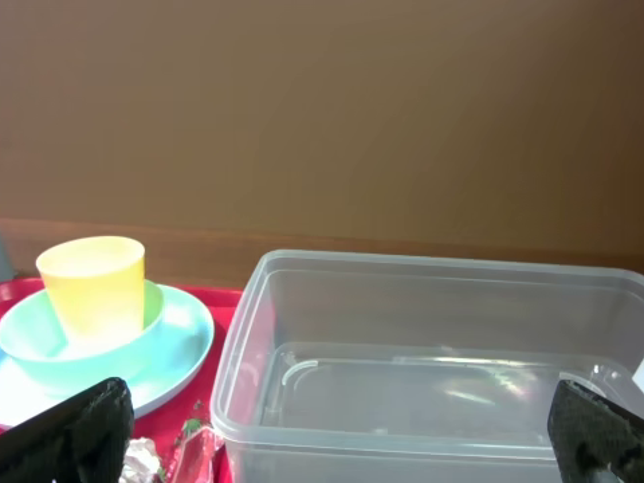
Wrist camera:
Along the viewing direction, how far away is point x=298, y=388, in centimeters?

34.7cm

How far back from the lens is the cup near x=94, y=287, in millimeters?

326mm

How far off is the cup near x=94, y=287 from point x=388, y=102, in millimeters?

397mm

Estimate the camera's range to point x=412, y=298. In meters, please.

0.353m

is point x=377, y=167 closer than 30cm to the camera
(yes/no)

No

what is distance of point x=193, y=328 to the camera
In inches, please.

15.1in

